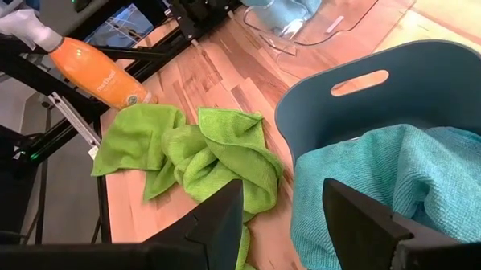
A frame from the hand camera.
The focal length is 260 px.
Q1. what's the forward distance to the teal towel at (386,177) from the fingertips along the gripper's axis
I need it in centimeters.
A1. 9.4 centimeters

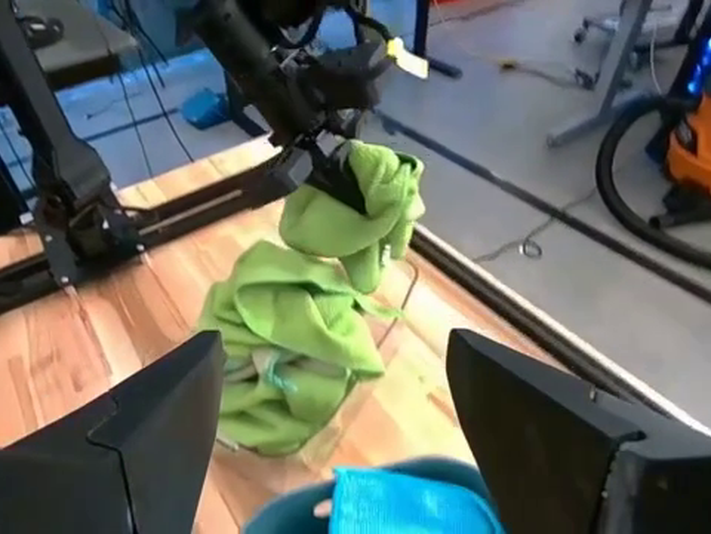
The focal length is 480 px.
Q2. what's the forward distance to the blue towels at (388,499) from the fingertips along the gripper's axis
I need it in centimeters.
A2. 14.6 centimeters

